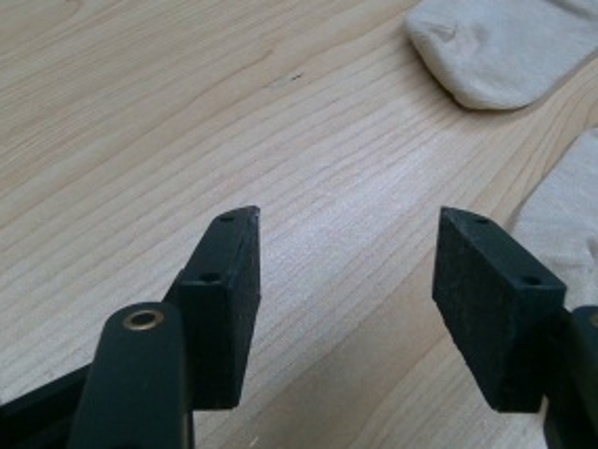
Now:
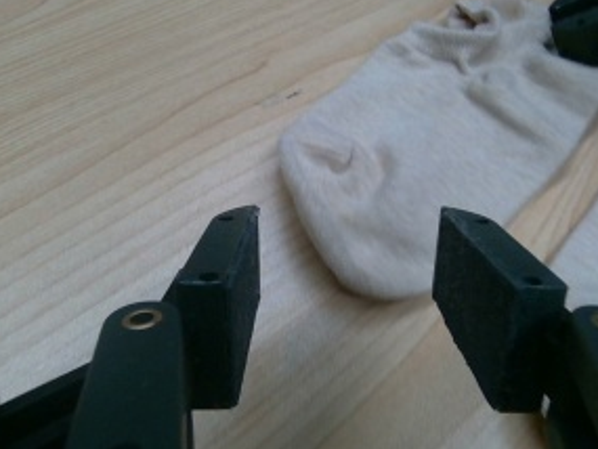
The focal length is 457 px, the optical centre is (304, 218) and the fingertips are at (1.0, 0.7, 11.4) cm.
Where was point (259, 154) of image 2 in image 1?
[269, 128]
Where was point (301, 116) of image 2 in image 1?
[305, 95]
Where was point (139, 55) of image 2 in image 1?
[162, 51]
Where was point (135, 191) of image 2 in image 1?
[166, 164]
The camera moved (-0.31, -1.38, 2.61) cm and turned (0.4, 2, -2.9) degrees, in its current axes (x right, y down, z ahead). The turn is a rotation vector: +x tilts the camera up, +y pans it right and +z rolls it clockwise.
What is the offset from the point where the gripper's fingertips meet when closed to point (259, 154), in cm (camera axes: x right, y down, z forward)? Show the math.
Same point in image 1: (269, 128)
Lens distortion: small
With the camera's turn undone = (269, 128) rotated by (-0.4, -2, 2.9) degrees = (258, 129)
Parallax in y = 129 - 154 = -25 px
Pixels from centre = 129 - 218 = -89 px
Depth = (focal length * move down - pixels from centre * move ahead) / parallax = (457 * (-1.38) - (-89) * 2.61) / (-25) = (-630.66 - (-232.29)) / (-25) = -398.37 / (-25) = 15.9 cm
Right of the camera = (x - centre x) * depth / focal length = (259 - 304) * 15.9 / 457 = -1.6 cm
Down from the camera = (y - centre y) * depth / focal length = (154 - 218) * 15.9 / 457 = -2.2 cm
Offset = (right, down, depth) - fingertips = (-1.6, -2.2, 15.9) - (1.0, 0.7, 11.4) = (-2.6, -2.9, 4.5) cm
Between the fingers? no
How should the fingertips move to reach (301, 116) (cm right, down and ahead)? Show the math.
Same point in image 1: (305, 95)
Lens distortion: small
With the camera's turn undone = (305, 95) rotated by (-0.4, -2, 2.9) degrees = (295, 98)
Parallax in y = 98 - 116 = -18 px
Pixels from centre = 98 - 218 = -120 px
Depth = (focal length * move down - pixels from centre * move ahead) / parallax = (457 * (-1.38) - (-120) * 2.61) / (-18) = (-630.66 - (-313.2)) / (-18) = -317.46 / (-18) = 17.6 cm
Right of the camera = (x - centre x) * depth / focal length = (301 - 304) * 17.6 / 457 = -0.1 cm
Down from the camera = (y - centre y) * depth / focal length = (116 - 218) * 17.6 / 457 = -3.9 cm
Offset = (right, down, depth) - fingertips = (-0.1, -3.9, 17.6) - (1.0, 0.7, 11.4) = (-1.1, -4.6, 6.2) cm
Between the fingers? no
